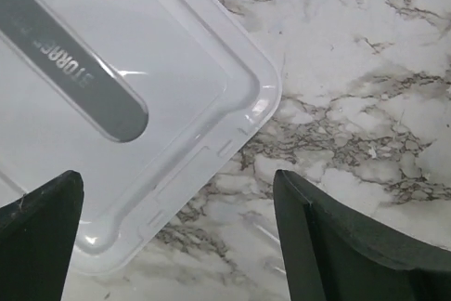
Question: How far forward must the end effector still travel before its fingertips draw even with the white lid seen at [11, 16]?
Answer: 152 millimetres along the approach axis.

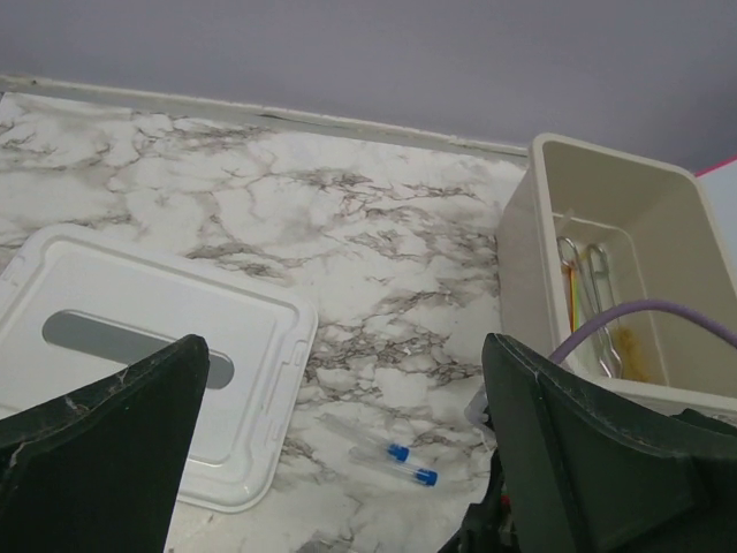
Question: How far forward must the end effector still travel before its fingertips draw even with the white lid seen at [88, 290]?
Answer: 214 millimetres along the approach axis.

